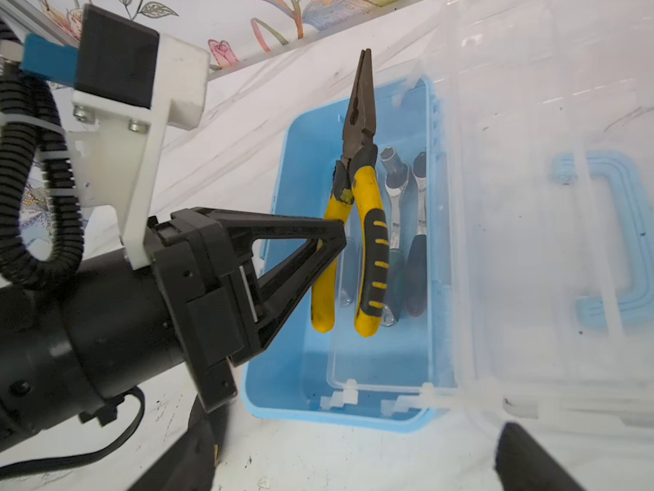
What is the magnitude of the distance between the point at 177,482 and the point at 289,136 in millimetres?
331

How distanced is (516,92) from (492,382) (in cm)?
24.9

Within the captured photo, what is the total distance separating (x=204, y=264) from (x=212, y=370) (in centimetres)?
3.9

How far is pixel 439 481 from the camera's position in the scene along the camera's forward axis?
255 millimetres

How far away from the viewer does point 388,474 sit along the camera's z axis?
27.5 cm

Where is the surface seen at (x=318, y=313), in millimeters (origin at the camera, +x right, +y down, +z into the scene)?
(-4, 37, 218)

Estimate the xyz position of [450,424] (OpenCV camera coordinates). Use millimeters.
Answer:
(92, 124, 264)

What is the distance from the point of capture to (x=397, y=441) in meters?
0.279

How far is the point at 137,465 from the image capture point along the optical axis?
416mm

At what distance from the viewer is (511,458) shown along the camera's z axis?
8.5 cm

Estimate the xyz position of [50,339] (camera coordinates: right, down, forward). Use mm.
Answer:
(-100, 32, 140)

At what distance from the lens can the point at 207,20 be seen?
611mm

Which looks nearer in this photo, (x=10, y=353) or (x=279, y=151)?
(x=10, y=353)

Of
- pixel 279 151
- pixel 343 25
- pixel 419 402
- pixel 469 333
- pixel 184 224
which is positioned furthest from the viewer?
pixel 343 25

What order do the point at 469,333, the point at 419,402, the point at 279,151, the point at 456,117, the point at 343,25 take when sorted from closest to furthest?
1. the point at 419,402
2. the point at 469,333
3. the point at 456,117
4. the point at 279,151
5. the point at 343,25

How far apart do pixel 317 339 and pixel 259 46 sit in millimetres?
509

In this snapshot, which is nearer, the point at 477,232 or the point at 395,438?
the point at 395,438

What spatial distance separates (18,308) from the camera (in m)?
0.137

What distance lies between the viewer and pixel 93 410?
155mm

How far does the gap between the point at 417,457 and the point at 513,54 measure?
1.174 feet

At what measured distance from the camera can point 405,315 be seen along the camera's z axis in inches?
12.01

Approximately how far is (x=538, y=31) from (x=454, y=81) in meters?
0.088

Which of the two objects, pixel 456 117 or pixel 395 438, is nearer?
pixel 395 438
